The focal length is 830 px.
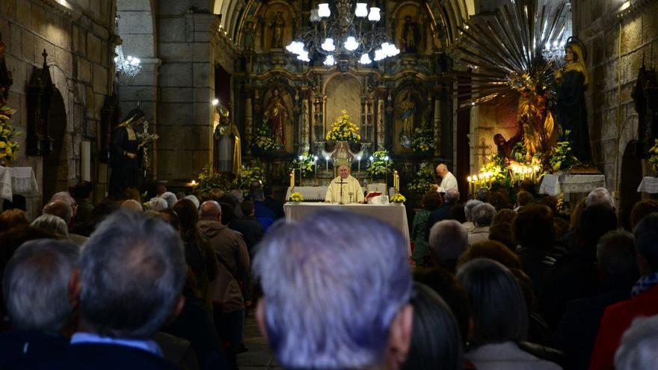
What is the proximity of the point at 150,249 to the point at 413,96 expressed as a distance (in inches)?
801

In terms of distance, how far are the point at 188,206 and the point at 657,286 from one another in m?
2.80

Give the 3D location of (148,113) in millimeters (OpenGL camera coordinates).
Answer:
(-3545, 1409, -16203)

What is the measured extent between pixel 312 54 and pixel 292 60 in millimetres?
5125

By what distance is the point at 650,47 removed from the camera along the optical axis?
385 inches

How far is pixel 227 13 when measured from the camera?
65.0 ft

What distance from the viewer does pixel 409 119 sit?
72.2 ft

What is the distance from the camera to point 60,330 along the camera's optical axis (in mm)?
2445

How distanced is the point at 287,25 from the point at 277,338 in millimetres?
21295

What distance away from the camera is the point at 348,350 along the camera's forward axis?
138 cm

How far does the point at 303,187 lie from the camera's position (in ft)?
56.9

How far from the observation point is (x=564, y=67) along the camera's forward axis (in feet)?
38.6

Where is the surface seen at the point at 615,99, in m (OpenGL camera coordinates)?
(3.86, 1.16, -11.14)

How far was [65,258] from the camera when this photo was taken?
8.30ft

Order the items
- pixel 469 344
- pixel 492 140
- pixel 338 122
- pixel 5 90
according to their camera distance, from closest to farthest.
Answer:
pixel 469 344 → pixel 5 90 → pixel 492 140 → pixel 338 122

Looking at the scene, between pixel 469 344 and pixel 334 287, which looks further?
pixel 469 344

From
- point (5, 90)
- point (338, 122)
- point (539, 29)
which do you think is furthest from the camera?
point (338, 122)

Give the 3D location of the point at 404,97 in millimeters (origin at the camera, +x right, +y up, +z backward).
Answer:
(2028, 2337, -22047)

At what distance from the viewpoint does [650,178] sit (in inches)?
319

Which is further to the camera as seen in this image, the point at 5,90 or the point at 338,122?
the point at 338,122

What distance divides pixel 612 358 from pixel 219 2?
1667 cm

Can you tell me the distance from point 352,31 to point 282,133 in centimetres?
581

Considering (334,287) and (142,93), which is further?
(142,93)
